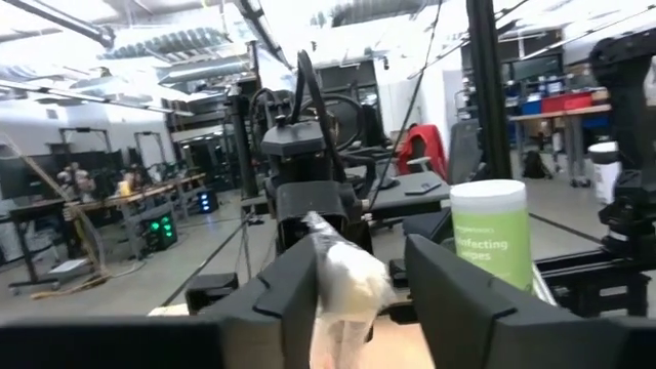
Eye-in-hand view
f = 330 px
Does the large green-and-white container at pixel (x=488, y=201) appear on the left or right relative to the tool tip? Tell me briefly.
Right, as far as I can tell.
How far away is the pale green label from the hand's fingertips? Tell me briefly.
42.5 cm.
How far does the TCP still need to travel forward to reach the level of the large green-and-white container? Tell me briefly.
Roughly 33.6 cm.
